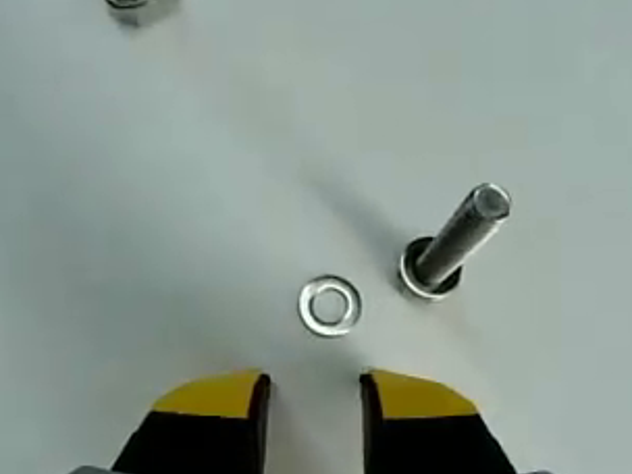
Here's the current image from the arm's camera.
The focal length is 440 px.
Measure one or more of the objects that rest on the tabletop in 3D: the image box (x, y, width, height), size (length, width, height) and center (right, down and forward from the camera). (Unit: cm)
silver metal bolt: [399, 183, 112, 116], [1.8, 1.4, 6.1], [3.3, 0.4, 11.1] cm

